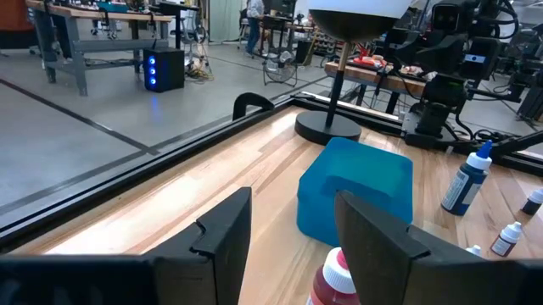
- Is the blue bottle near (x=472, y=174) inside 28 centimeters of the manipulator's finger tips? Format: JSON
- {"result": false}
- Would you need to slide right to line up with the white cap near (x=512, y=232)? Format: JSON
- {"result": true}
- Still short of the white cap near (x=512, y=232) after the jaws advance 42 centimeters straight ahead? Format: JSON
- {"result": false}
